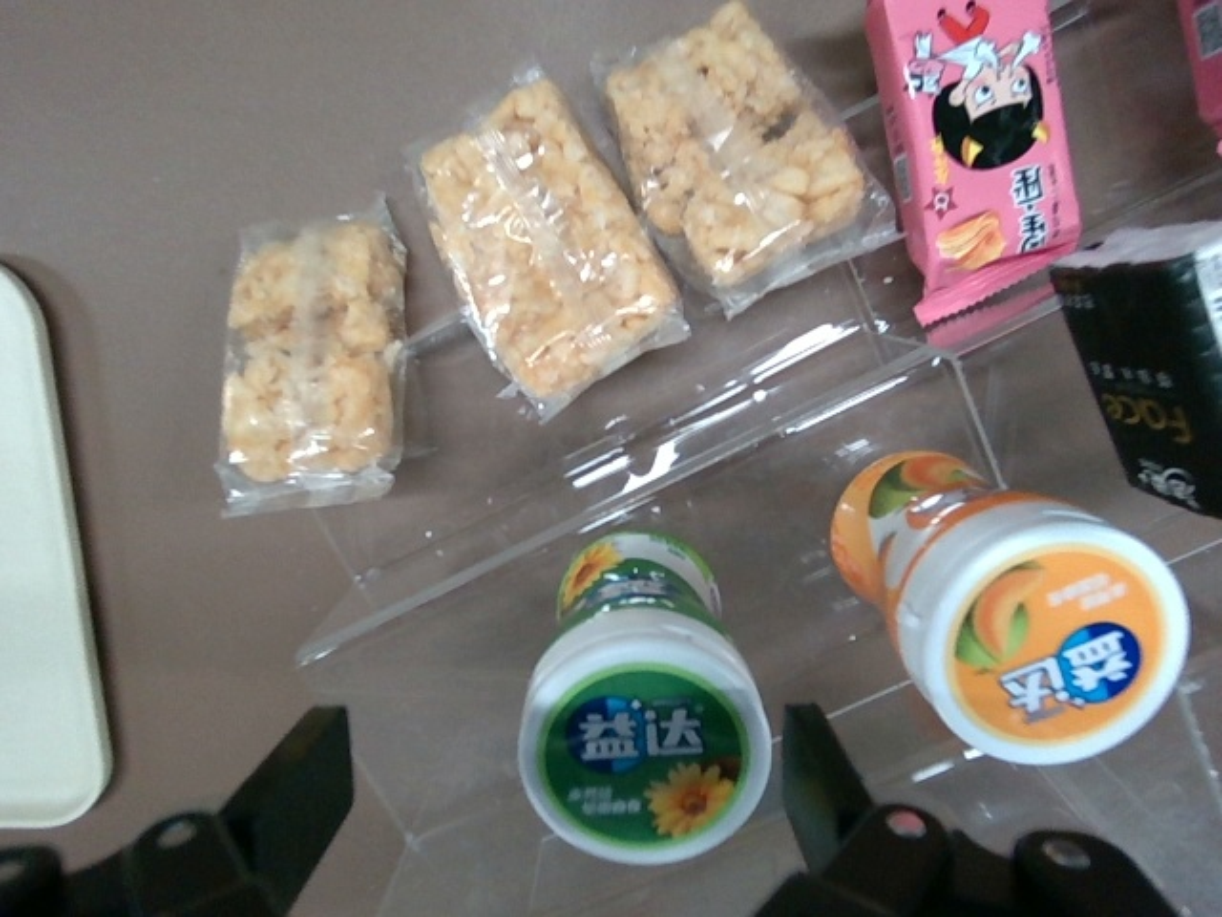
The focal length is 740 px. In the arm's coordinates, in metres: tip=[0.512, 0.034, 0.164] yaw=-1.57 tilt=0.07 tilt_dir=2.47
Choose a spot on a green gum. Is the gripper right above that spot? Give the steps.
Green gum: pixel (644, 723)
Going straight down, the gripper lands at: (573, 712)
Offset right in the image ≈ 0.014 m
Offset up in the image ≈ -0.002 m
Image right, in the arm's axes = (cos(yaw), sin(yaw)) = (cos(-1.57), sin(-1.57)) = (0.001, -1.000)
Image up, in the arm's axes = (-sin(yaw), cos(yaw)) = (1.000, 0.001)
Move = offset right × image right + offset up × image up = 0.014 × (0.001, -1.000) + (-0.002) × (1.000, 0.001) = (-0.002, -0.014) m
Goal = tip + move = (0.512, 0.034) + (-0.002, -0.014) = (0.510, 0.020) m
Distance to move = √((-0.002)² + (-0.014)²) = 0.014 m
Lined up (within 0.02 m)? 0.014 < 0.02, so yes
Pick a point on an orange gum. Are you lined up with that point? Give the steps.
Orange gum: pixel (1011, 602)
Going straight down, the gripper lands at: (573, 712)
Offset right in the image ≈ 0.089 m
Offset up in the image ≈ 0.023 m
Image right, in the arm's axes = (cos(yaw), sin(yaw)) = (cos(-1.57), sin(-1.57)) = (0.001, -1.000)
Image up, in the arm's axes = (-sin(yaw), cos(yaw)) = (1.000, 0.001)
Move = offset right × image right + offset up × image up = 0.089 × (0.001, -1.000) + 0.023 × (1.000, 0.001) = (0.023, -0.089) m
Goal = tip + move = (0.512, 0.034) + (0.023, -0.089) = (0.535, -0.055) m
Distance to move = √(0.023² + (-0.089)²) = 0.092 m
Lined up (within 0.02 m)? 0.092 ≥ 0.02, so no
